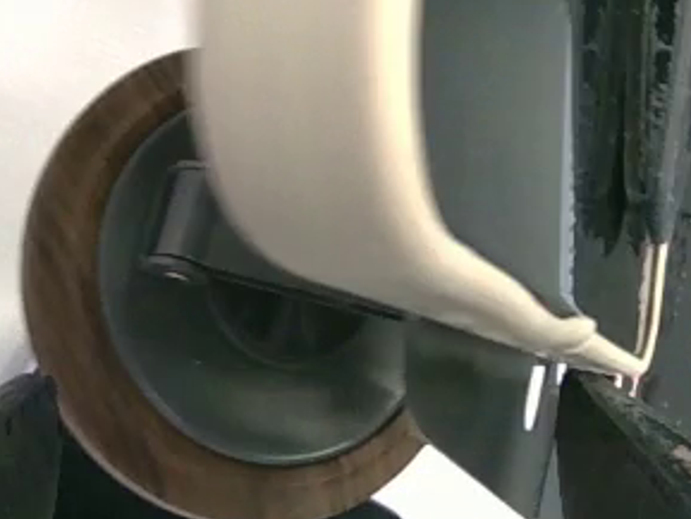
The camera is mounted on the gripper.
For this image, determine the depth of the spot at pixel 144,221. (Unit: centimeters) about 18.1 cm
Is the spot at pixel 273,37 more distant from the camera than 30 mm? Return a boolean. true
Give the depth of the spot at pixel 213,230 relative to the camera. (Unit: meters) about 0.171 m
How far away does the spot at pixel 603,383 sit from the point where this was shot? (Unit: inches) about 5.4 in
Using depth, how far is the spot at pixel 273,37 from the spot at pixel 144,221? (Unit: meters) about 0.124 m
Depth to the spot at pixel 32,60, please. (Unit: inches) about 14.2 in
